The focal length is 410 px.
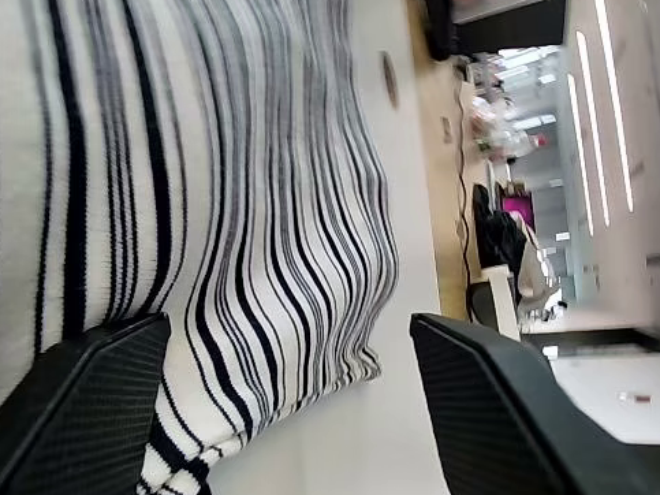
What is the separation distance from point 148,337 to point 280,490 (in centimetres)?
9.5

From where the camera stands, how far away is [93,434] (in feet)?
0.20

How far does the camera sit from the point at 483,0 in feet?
2.51

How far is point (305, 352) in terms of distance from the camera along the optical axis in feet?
0.53

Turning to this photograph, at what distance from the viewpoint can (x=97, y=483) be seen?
6.2cm

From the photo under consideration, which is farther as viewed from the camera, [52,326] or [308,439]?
[308,439]

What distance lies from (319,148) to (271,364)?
0.336ft

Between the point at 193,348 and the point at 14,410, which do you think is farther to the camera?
the point at 193,348

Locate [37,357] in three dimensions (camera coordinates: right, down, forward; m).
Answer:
(-0.053, 0.020, 0.070)

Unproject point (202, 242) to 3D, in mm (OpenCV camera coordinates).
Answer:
(-35, -1, 114)

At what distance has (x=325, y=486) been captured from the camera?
6.92 inches

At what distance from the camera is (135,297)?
0.298ft

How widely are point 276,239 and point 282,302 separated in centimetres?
2.3

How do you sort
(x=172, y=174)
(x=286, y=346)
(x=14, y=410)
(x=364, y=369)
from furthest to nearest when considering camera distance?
(x=364, y=369) > (x=286, y=346) > (x=172, y=174) > (x=14, y=410)

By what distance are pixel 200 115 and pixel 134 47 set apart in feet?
0.07

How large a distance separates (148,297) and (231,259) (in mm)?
37

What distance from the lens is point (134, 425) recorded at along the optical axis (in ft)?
0.25

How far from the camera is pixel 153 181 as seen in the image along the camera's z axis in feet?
0.31

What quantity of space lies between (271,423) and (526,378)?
10.2cm

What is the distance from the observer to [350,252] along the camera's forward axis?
0.21 meters

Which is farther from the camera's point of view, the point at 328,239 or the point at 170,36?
the point at 328,239

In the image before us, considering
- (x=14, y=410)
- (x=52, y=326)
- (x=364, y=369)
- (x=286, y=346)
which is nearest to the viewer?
(x=14, y=410)

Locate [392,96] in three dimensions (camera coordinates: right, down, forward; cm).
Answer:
(5.4, -13.1, 39.1)
